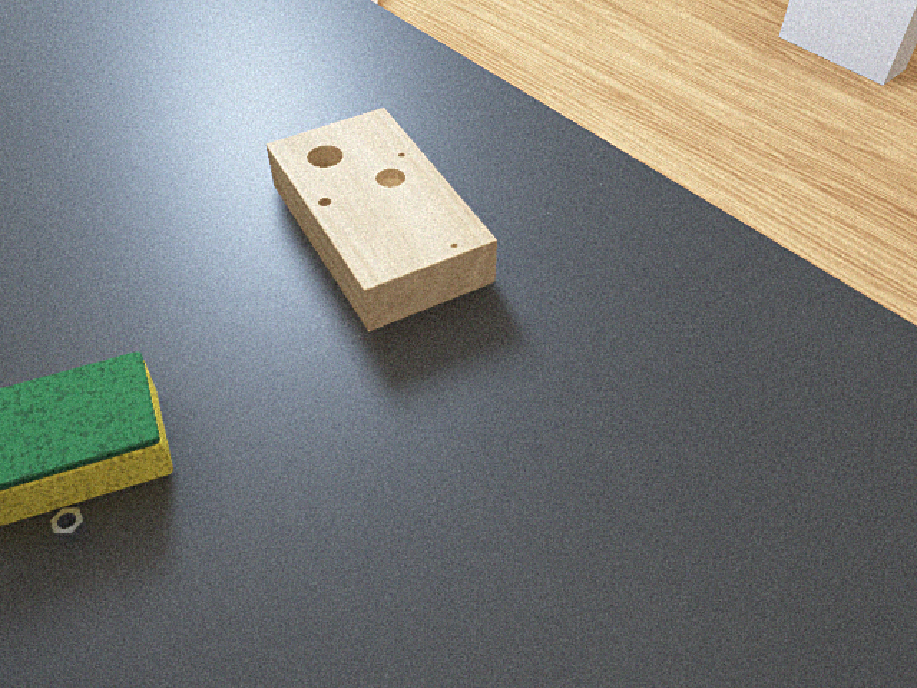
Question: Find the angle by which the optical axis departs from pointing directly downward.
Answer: About 41 deg

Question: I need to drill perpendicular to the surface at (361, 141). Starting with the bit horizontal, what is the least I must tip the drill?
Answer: About 90 deg

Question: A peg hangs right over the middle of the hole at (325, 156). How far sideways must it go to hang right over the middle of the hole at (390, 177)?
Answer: About 6 cm

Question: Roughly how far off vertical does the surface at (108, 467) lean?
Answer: About 1 deg

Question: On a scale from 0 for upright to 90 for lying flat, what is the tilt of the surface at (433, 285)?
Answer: About 0 deg

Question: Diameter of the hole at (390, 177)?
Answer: About 2 cm

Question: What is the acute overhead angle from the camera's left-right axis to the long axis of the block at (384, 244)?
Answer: About 61 deg

